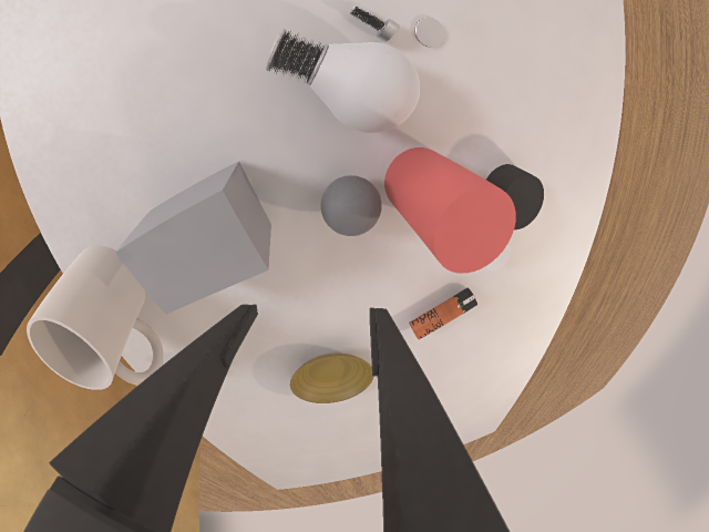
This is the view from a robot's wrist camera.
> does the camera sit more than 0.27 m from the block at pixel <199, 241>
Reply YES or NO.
NO
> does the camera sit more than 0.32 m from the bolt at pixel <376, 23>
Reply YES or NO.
NO
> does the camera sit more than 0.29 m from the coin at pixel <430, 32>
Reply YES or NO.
NO
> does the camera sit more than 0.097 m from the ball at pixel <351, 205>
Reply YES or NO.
YES
